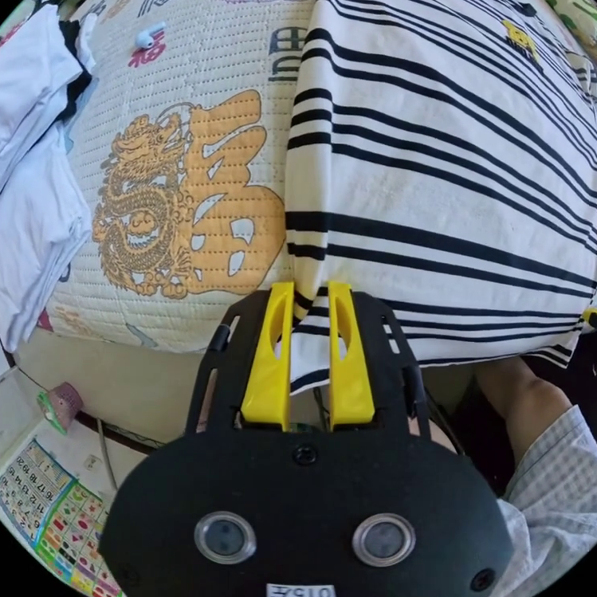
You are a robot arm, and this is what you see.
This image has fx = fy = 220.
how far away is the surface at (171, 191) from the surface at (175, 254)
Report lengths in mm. It comes to 56 mm.
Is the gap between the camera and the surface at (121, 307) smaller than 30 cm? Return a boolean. True
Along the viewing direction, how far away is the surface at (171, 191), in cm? Maybe 16.4 cm.
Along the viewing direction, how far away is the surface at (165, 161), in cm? It's about 15.5 cm away.
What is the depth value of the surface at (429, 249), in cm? Roughly 17.2 cm from the viewpoint.
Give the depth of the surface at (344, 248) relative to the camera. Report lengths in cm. Somewhere near 17.5 cm.
